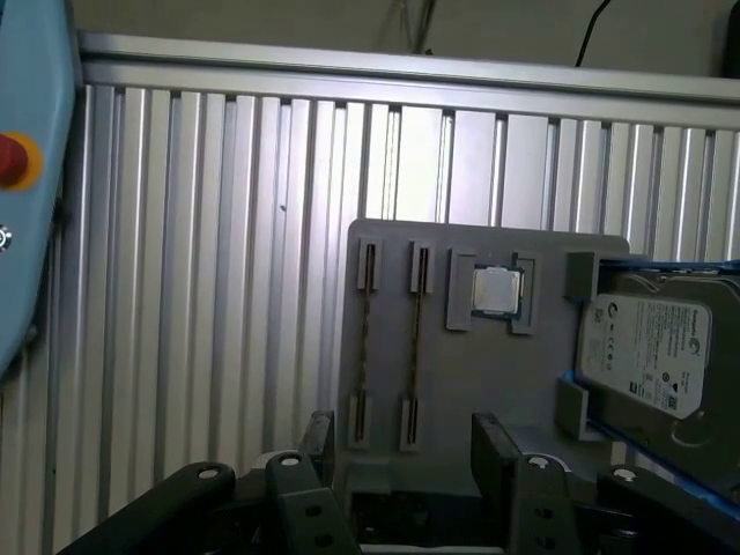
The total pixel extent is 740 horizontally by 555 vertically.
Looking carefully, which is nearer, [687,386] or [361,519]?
[687,386]

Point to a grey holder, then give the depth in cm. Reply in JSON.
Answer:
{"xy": [445, 383], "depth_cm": 33.1}

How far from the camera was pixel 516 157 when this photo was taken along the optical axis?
1.092 feet

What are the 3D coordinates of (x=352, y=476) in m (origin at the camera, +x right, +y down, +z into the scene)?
(-0.013, 0.136, 0.318)

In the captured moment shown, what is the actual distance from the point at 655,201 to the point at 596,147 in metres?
0.061

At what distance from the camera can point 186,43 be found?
0.322m

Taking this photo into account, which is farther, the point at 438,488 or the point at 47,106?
the point at 438,488

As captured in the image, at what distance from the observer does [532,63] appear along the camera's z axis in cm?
35.2

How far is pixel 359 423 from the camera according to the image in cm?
31.5

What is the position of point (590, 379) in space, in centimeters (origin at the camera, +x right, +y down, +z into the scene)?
(15.0, 6.6, 30.9)

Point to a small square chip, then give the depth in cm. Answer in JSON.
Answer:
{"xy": [500, 290], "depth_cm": 32.2}

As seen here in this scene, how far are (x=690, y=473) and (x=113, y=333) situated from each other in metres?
0.366

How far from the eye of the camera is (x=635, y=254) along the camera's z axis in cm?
33.3

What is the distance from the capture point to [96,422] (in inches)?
13.11

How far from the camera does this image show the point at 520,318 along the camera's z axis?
12.70 inches

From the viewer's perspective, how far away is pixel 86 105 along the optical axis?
12.74 inches

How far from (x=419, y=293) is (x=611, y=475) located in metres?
0.225

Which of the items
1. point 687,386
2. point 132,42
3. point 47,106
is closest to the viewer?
point 687,386

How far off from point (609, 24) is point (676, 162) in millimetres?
116
